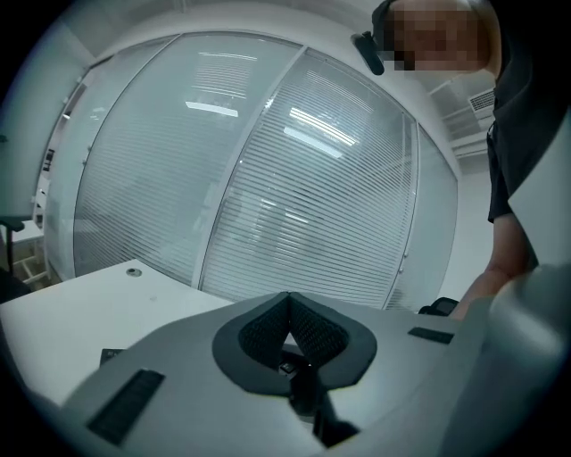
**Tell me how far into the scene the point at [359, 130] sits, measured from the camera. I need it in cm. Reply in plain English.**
The camera sees the point at [359, 130] at a depth of 57.6 centimeters.

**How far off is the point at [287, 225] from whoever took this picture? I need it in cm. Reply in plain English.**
The depth of the point at [287, 225] is 53.6 centimeters.

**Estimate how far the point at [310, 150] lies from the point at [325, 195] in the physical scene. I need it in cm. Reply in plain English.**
The distance separating the point at [325, 195] and the point at [310, 150] is roughly 20.7 centimeters.

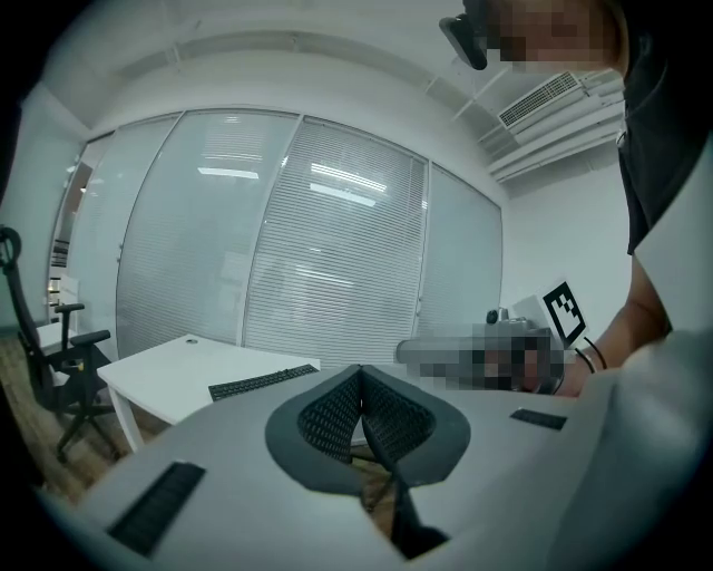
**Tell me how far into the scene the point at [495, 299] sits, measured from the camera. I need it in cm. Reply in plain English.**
The camera sees the point at [495, 299] at a depth of 134.6 centimeters.

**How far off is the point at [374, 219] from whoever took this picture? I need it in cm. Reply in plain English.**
The depth of the point at [374, 219] is 101.0 centimeters.

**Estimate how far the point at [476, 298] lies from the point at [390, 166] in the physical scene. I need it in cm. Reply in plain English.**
The distance separating the point at [390, 166] and the point at [476, 298] is roughly 125.0 centimeters.

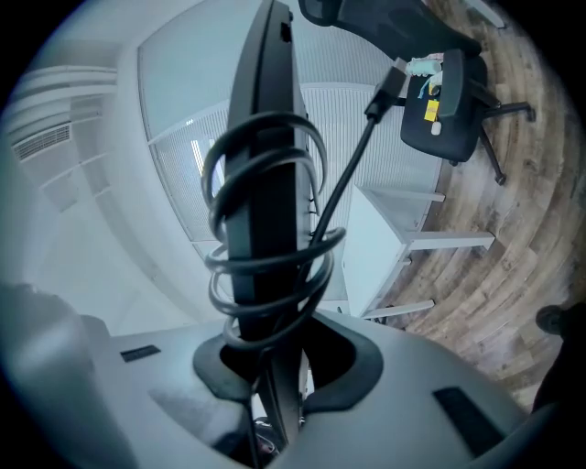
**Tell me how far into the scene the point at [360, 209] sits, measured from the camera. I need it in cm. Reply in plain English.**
The camera sees the point at [360, 209] at a depth of 75.8 centimeters.

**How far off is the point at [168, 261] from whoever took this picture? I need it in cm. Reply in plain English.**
The depth of the point at [168, 261] is 155.3 centimeters.

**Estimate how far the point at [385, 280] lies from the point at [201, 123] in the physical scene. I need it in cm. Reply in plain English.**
The distance separating the point at [201, 123] and the point at [385, 280] is roughly 137.9 centimeters.

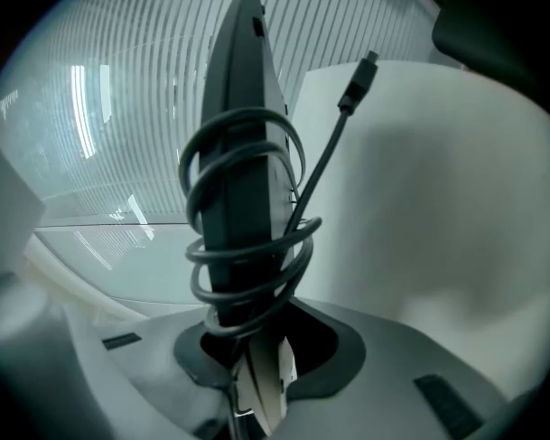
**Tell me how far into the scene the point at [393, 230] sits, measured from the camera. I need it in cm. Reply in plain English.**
The camera sees the point at [393, 230] at a depth of 9.4 centimeters.

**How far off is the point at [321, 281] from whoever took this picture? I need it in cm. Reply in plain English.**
The depth of the point at [321, 281] is 18.7 centimeters.

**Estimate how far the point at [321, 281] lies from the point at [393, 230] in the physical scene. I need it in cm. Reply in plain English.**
The distance separating the point at [393, 230] and the point at [321, 281] is roughly 12.9 centimeters.

